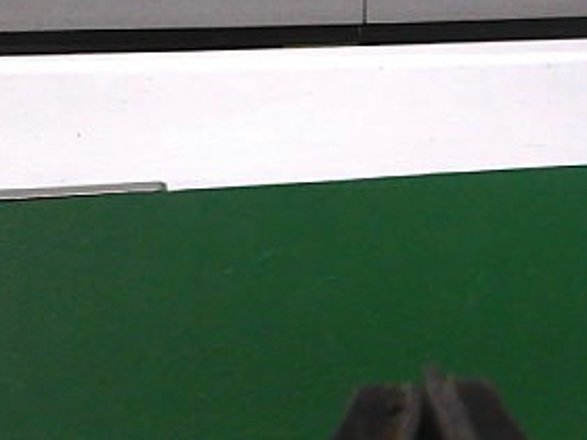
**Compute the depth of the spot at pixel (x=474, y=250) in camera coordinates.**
around 38.3 cm

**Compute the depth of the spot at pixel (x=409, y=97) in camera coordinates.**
around 55.4 cm

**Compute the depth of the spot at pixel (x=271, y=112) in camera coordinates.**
around 54.7 cm

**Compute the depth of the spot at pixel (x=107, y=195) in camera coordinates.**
around 40.7 cm

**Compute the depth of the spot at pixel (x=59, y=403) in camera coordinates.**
around 34.3 cm

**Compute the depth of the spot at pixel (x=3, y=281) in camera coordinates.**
around 37.9 cm

